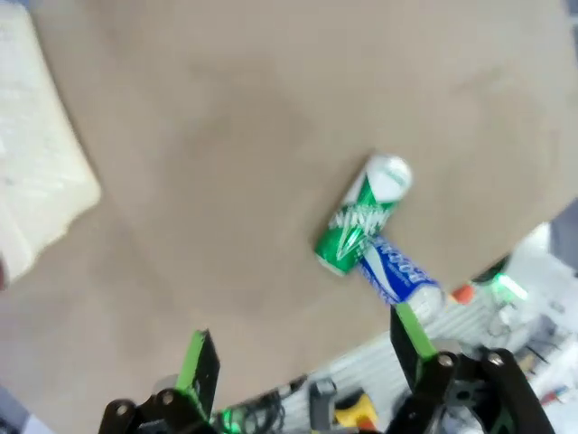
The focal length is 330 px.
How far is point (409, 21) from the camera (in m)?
0.32
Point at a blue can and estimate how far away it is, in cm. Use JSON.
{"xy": [392, 273], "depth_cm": 31.5}
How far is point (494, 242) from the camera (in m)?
0.46
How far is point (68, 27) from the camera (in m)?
0.24
